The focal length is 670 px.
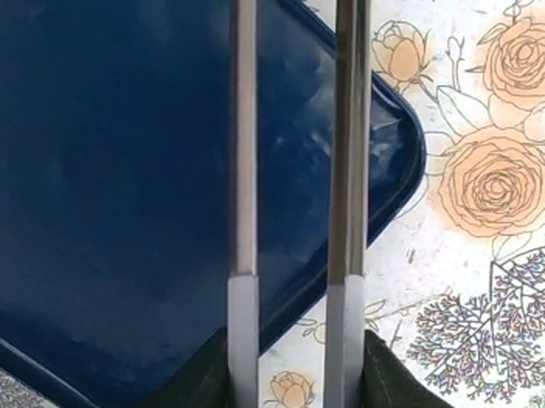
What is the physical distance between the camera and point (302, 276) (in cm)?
24.8

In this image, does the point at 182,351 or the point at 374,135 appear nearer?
the point at 374,135

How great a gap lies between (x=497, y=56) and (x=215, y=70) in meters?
0.091

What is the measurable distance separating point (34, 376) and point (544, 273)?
208 mm

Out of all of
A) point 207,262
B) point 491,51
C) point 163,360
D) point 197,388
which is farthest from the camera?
point 163,360

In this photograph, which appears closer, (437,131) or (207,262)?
(437,131)

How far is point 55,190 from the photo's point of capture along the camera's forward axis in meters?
0.250

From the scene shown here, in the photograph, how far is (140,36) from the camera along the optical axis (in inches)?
8.78

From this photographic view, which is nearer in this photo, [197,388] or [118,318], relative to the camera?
[197,388]

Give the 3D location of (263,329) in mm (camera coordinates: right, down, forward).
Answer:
(-3, 49, 255)

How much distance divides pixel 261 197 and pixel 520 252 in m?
0.094

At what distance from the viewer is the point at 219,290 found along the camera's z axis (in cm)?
25.6

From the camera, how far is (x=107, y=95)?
23.3 cm

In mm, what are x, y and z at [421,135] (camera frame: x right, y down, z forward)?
(49, -22, 217)

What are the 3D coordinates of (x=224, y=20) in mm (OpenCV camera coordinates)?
(-15, -58, 217)

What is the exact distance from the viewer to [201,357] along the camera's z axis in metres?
0.119

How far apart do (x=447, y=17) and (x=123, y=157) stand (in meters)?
0.119

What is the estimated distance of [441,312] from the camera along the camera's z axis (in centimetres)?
24.6

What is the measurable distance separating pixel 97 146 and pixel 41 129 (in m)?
0.020

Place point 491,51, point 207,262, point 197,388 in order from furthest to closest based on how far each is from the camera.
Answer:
1. point 207,262
2. point 491,51
3. point 197,388

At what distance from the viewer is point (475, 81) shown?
0.214m

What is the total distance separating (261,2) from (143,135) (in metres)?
0.062

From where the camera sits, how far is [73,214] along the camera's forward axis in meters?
0.252
